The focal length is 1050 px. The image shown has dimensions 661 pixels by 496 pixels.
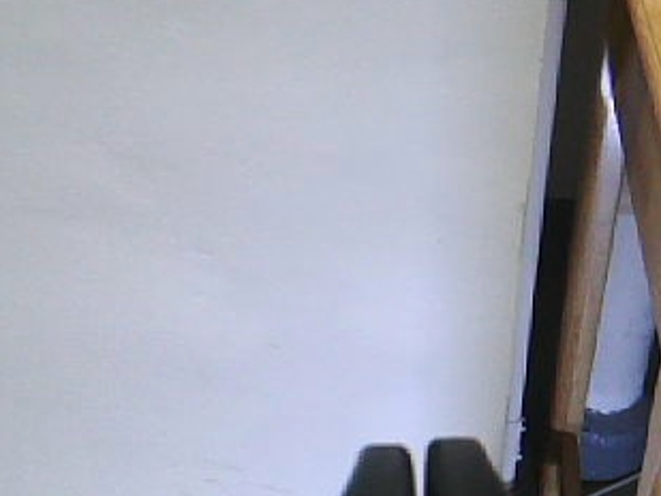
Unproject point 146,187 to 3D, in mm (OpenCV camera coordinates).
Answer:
(-145, -48, 856)

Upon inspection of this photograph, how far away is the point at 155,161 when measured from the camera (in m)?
0.841

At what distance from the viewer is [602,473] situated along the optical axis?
1.306m

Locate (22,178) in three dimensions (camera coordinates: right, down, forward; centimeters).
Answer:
(-24.3, -5.5, 86.7)

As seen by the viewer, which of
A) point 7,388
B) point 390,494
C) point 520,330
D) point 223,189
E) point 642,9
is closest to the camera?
point 390,494

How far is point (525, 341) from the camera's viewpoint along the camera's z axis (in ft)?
3.042

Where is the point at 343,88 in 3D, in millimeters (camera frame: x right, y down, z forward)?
(10, -117, 782)

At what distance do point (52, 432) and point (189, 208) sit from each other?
1.018 ft

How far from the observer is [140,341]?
95.2 cm

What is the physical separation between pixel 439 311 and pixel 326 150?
0.178 m

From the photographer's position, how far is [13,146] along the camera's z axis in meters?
0.850

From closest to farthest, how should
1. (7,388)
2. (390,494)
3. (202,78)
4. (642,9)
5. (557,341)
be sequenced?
(390,494) < (642,9) < (202,78) < (7,388) < (557,341)

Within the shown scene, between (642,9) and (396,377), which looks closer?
(642,9)

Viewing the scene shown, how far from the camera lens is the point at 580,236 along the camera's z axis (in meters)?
1.078

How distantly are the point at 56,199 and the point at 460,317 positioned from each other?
1.129 ft

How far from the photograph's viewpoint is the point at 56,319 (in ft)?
3.119

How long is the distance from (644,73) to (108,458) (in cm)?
65.7

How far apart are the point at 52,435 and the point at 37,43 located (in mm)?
411

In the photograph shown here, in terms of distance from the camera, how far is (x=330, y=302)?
0.900 metres

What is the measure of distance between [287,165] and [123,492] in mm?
430

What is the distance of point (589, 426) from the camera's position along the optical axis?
1.288 metres

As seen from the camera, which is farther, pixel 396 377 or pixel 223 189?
pixel 396 377
